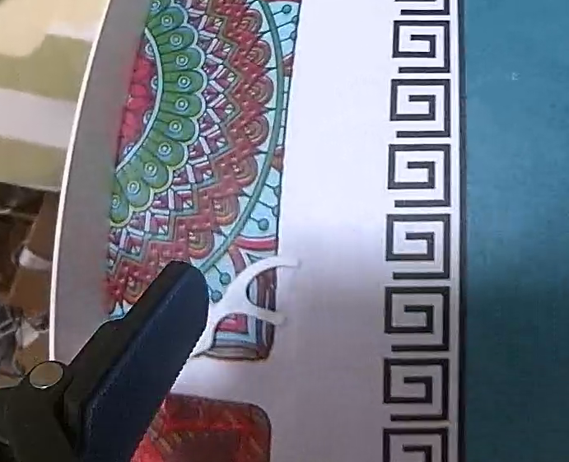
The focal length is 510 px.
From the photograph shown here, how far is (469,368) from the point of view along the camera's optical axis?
160 millimetres

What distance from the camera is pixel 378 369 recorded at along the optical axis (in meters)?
0.167

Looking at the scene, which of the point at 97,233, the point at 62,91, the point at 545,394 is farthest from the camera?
the point at 62,91

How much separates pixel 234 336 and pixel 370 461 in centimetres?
6.3

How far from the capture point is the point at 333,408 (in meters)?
0.168

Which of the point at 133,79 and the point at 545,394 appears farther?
the point at 133,79

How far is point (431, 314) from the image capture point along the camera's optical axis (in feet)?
0.542

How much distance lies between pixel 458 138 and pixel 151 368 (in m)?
0.129

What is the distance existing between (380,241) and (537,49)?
0.309ft

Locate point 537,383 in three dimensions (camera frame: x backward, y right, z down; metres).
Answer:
(-0.153, 0.081, 0.056)

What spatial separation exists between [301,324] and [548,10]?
0.152 meters

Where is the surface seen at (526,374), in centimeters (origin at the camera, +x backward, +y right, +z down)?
(-15.5, 7.8, 5.2)

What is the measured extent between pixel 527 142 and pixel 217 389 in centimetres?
14.3

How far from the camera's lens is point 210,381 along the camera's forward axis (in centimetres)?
17.9

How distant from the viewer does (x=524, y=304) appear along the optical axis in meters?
0.158

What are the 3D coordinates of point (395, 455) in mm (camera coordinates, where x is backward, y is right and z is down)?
(-160, 33, 78)

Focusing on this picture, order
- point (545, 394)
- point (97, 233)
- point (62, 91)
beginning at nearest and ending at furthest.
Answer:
point (545, 394) → point (97, 233) → point (62, 91)

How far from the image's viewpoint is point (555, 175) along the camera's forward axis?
15.9cm

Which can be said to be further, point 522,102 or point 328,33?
point 328,33

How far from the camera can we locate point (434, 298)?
166mm

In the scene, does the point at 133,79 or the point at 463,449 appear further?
the point at 133,79

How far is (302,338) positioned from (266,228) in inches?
1.59

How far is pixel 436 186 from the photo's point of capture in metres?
0.169
